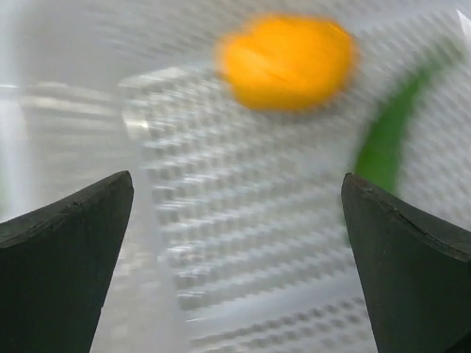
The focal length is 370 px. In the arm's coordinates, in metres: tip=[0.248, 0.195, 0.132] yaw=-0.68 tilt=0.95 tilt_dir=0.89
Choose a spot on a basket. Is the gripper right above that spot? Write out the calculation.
Basket: at (95, 82)
Going straight down, the gripper lands at: (242, 174)
Error right in the image ≈ -0.113 m
Error up in the image ≈ 0.070 m
Image right, in the arm's axes = (cos(yaw), sin(yaw)) = (cos(-0.68), sin(-0.68)) = (0.778, -0.629)
Image up, in the arm's axes = (-sin(yaw), cos(yaw)) = (0.629, 0.778)
Move = error right × image right + error up × image up = -0.113 × (0.778, -0.629) + 0.070 × (0.629, 0.778) = (-0.044, 0.126) m
Goal = tip + move = (0.248, 0.195) + (-0.044, 0.126) = (0.204, 0.321) m
Distance to move = √((-0.044)² + 0.126²) = 0.133 m
Lined up (within 0.02 m)? 0.133 ≥ 0.02, so no
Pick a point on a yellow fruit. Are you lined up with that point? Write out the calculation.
Yellow fruit: at (288, 63)
Going straight down, the gripper lands at: (242, 174)
Error right in the image ≈ 0.030 m
Error up in the image ≈ 0.072 m
Image right, in the arm's axes = (cos(yaw), sin(yaw)) = (cos(-0.68), sin(-0.68)) = (0.778, -0.629)
Image up, in the arm's axes = (-sin(yaw), cos(yaw)) = (0.629, 0.778)
Move = error right × image right + error up × image up = 0.030 × (0.778, -0.629) + 0.072 × (0.629, 0.778) = (0.069, 0.037) m
Goal = tip + move = (0.248, 0.195) + (0.069, 0.037) = (0.317, 0.232) m
Distance to move = √(0.069² + 0.037²) = 0.078 m
Lined up (within 0.02 m)? 0.078 ≥ 0.02, so no
